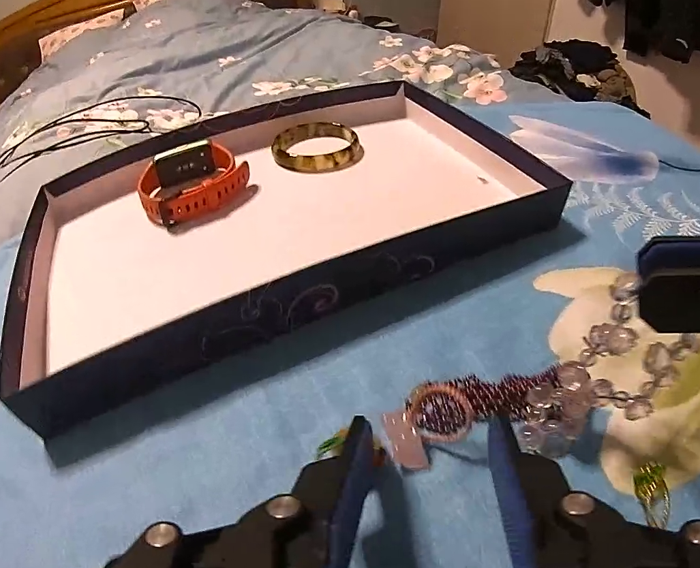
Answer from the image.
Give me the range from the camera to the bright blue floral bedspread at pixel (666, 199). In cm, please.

Around 26.2 centimetres.

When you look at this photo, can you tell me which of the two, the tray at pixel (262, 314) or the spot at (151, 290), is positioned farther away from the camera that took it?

The spot at (151, 290).

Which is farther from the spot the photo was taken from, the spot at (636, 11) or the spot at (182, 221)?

The spot at (636, 11).

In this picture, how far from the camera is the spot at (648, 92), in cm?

Around 123.2 centimetres.

